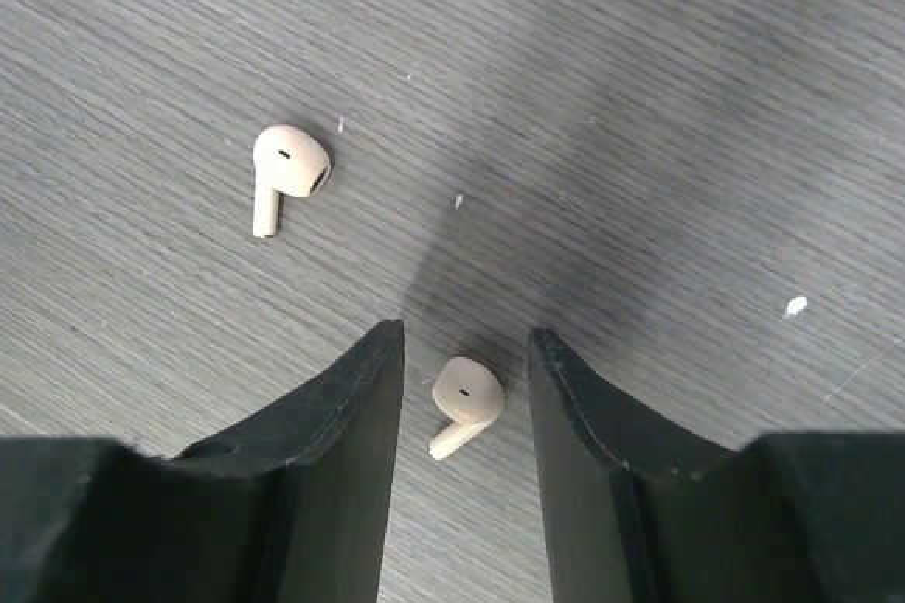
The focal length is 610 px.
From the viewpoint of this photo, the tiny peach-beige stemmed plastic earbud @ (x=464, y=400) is 15.4 centimetres away.
